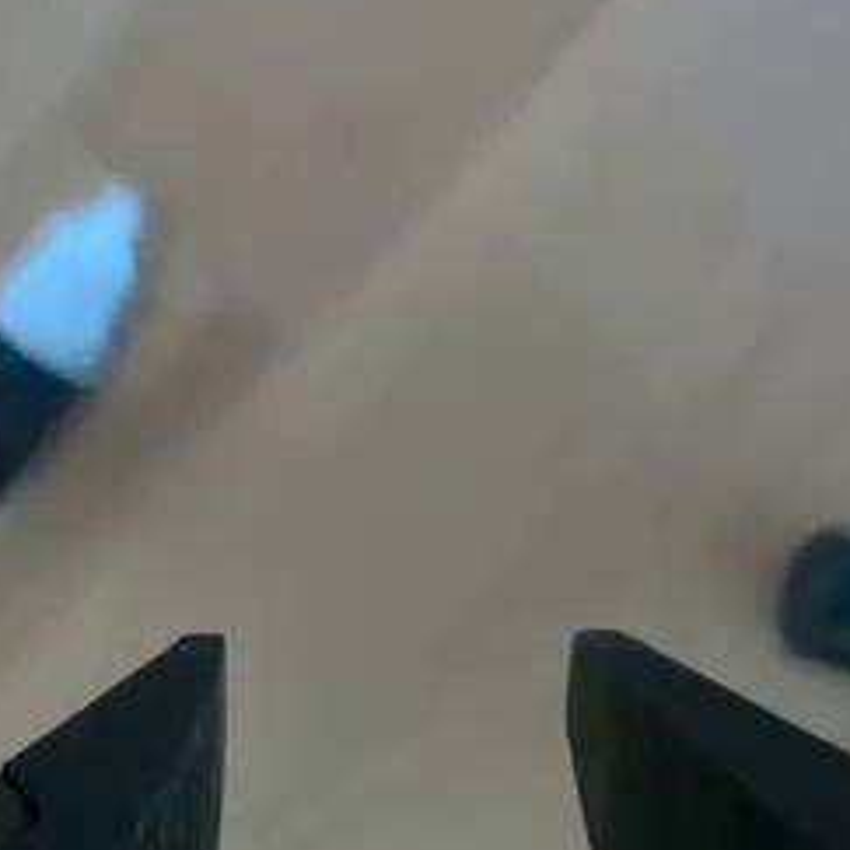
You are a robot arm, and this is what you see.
[INFO] the white ribbed cap at [61, 295] grip opening (centimeters): 1.6
[INFO] the white ribbed cap at [61, 295] measured length (centimeters): 2.7
